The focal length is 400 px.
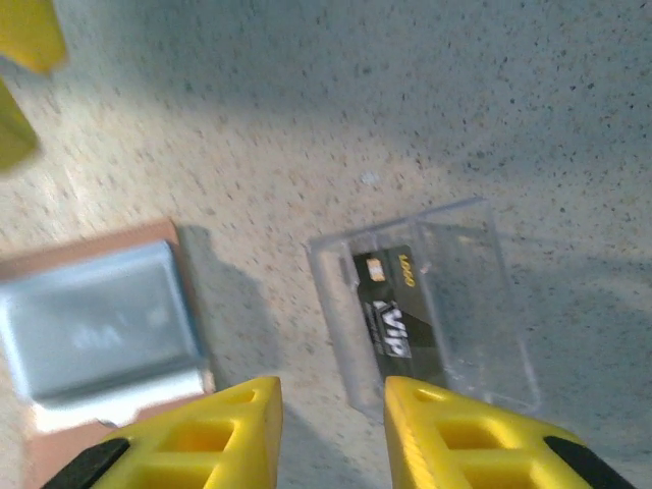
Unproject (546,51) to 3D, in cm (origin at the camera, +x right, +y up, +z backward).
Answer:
(13.6, 12.2, -24.5)

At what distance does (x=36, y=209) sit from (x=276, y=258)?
13.9cm

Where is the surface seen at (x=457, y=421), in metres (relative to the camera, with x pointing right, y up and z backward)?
(0.023, -0.030, -0.070)

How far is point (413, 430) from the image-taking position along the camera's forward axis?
0.07 metres

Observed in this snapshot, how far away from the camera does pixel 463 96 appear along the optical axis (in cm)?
24.2

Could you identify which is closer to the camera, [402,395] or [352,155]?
[402,395]

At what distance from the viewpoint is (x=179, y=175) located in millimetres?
231

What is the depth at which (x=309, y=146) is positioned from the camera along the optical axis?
23.6 centimetres

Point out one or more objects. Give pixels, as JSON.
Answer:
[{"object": "clear tray", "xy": [489, 306]}]

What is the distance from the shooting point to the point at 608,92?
24.7 cm

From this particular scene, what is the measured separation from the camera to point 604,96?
247 millimetres

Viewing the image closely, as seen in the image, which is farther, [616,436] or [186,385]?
[616,436]

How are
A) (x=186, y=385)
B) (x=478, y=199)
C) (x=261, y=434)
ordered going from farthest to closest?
(x=478, y=199)
(x=186, y=385)
(x=261, y=434)

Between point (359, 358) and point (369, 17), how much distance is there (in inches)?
8.04

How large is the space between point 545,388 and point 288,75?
0.25m

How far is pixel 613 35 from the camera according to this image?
246 millimetres

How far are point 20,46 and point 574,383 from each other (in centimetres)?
33.7

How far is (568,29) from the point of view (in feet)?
0.80
